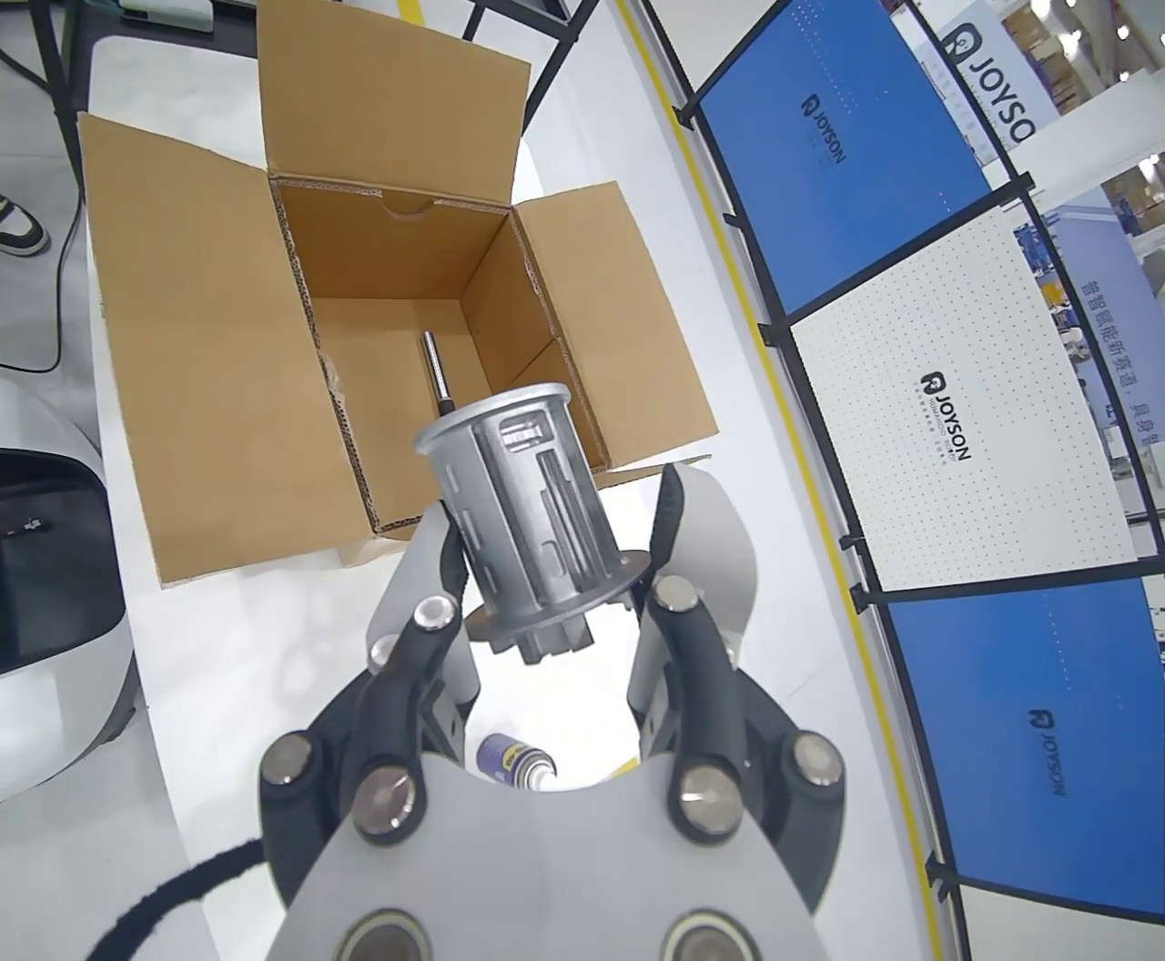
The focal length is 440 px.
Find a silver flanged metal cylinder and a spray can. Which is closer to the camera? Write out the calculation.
Silver flanged metal cylinder: at (523, 510), depth ≈ 10.6 cm
Spray can: at (514, 759), depth ≈ 39.4 cm
Compare the depths: 10.6 < 39.4
Closer: silver flanged metal cylinder
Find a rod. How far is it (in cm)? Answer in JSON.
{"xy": [437, 364], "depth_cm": 51.8}
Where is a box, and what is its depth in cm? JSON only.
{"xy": [183, 319], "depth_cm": 25.4}
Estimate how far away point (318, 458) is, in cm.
29.3
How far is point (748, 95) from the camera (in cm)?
222.0
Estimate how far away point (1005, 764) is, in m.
1.758
